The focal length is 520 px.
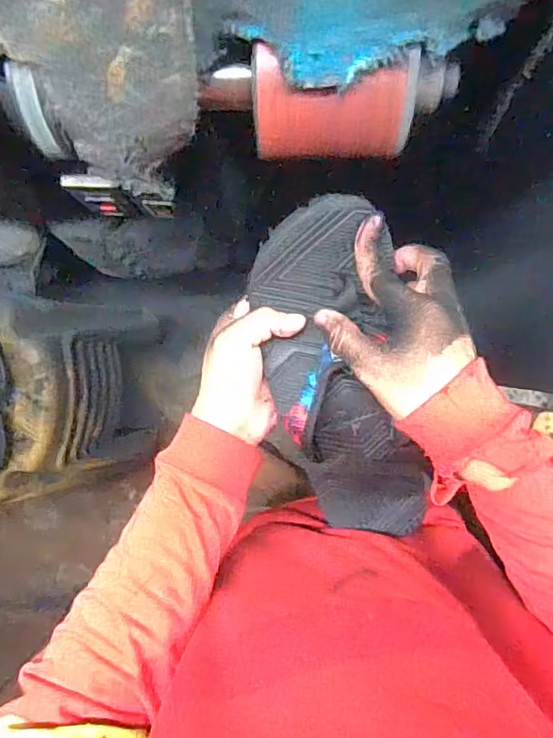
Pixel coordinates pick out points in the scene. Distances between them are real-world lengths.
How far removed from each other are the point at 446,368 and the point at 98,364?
0.67m

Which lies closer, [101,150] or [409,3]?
[409,3]

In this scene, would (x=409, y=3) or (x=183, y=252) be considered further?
(x=183, y=252)

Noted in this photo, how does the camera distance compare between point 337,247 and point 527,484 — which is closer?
point 527,484

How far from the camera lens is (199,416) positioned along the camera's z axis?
389 mm

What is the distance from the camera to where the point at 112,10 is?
286mm

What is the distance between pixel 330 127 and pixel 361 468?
0.25m

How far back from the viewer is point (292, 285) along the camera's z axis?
14.67 inches

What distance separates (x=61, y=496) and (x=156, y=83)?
677 millimetres

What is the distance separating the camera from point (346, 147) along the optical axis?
348mm

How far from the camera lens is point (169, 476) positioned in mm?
368

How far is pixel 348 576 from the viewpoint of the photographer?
13.86 inches

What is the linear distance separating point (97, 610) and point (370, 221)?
31.2 centimetres

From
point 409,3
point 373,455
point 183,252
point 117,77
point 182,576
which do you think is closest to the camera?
point 409,3

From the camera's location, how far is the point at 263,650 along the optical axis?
0.31 m

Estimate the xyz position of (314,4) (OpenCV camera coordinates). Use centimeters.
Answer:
(2.0, -19.7, 27.9)

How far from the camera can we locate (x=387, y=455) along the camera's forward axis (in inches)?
16.01

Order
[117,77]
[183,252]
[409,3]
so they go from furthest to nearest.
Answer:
[183,252]
[117,77]
[409,3]

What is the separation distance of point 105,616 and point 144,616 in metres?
0.03

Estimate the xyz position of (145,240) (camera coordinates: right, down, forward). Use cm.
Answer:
(-21.4, -21.0, 84.3)

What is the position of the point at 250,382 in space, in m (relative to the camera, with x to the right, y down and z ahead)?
(-0.019, 0.010, 0.376)

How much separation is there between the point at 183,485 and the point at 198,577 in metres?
0.06

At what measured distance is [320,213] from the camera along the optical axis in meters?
0.35
